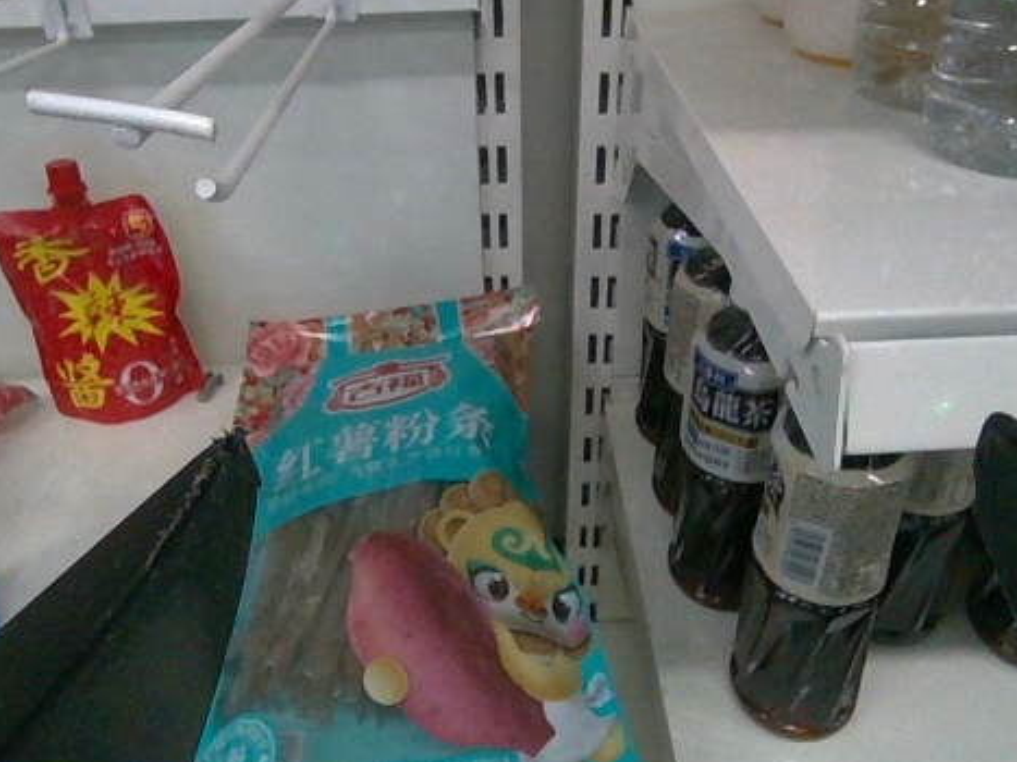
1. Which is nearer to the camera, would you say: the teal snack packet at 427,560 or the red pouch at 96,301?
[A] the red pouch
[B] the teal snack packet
B
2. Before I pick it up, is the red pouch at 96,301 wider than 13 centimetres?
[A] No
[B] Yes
A
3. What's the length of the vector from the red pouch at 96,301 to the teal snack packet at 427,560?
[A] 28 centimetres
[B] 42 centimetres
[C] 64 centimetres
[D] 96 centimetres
A
